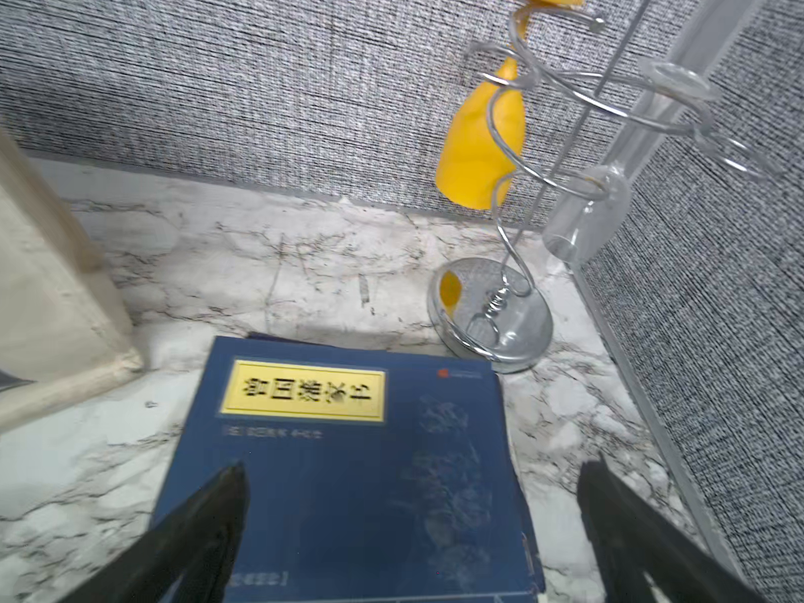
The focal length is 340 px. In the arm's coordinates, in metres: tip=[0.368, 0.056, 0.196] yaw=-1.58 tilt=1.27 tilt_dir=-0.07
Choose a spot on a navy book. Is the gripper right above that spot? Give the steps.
Navy book: at (389, 511)
Spot straight below the gripper: (371, 571)
Gap right in the picture ≈ 0.007 m
Gap up in the picture ≈ 0.026 m
Picture right, in the arm's axes = (cos(yaw), sin(yaw)) = (cos(-1.58), sin(-1.58)) = (-0.009, -1.000)
Picture up, in the arm's axes = (-sin(yaw), cos(yaw)) = (1.000, -0.009)
Move = gap right × picture right + gap up × picture up = 0.007 × (-0.009, -1.000) + 0.026 × (1.000, -0.009) = (0.026, -0.007) m
Goal = tip + move = (0.368, 0.056) + (0.026, -0.007) = (0.394, 0.049) m
Length of the move = √(0.026² + (-0.007)²) = 0.027 m
Lined up (within 0.02 m)? 0.027 ≥ 0.02, so no
